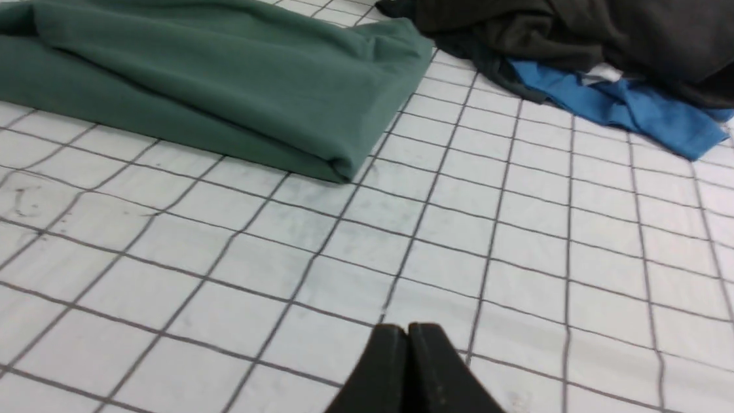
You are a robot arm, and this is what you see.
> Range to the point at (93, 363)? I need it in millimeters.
roughly 271mm
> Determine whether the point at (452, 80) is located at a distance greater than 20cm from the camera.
yes
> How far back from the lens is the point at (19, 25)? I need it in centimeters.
roughly 45.2cm
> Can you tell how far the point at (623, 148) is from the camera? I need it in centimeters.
roughly 49.3cm
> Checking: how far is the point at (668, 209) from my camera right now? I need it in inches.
roughly 16.8in
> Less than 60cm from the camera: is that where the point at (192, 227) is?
yes
